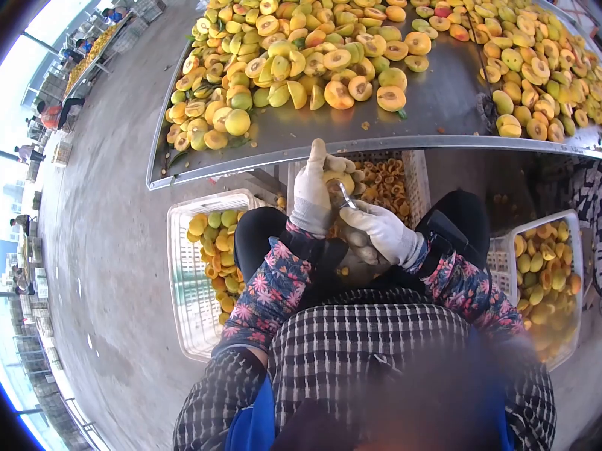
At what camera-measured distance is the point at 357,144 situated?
37.9cm

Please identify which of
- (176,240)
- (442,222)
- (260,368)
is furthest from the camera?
(176,240)

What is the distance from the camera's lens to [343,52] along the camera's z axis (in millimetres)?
373

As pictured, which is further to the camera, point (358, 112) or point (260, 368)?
point (358, 112)

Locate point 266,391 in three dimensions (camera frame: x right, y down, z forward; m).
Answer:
(-0.039, 0.174, 0.196)

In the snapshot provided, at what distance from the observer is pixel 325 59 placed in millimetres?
390

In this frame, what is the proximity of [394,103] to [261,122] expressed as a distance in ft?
1.03

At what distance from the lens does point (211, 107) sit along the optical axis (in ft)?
1.63

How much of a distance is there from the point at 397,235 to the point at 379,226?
0.092ft

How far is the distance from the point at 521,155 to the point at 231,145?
1061 millimetres

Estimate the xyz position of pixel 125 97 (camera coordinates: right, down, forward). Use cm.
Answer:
(-160.7, -112.9, 138.9)

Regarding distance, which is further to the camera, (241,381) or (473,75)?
(473,75)

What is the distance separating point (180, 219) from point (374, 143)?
0.70m

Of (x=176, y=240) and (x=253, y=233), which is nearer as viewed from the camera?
(x=253, y=233)

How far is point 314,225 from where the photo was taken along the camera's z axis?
0.33 metres

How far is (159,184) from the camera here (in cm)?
51.6

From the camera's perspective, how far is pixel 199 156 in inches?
21.67

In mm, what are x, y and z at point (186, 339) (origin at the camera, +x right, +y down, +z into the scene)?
(-404, 398, 668)

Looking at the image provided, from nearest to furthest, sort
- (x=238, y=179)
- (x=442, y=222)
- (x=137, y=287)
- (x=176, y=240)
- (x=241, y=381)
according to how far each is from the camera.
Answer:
1. (x=241, y=381)
2. (x=442, y=222)
3. (x=176, y=240)
4. (x=238, y=179)
5. (x=137, y=287)

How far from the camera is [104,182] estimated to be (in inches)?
52.61

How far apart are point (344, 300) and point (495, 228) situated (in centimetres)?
68.9

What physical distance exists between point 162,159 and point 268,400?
650mm

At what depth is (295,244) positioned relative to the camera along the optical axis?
12.92 inches
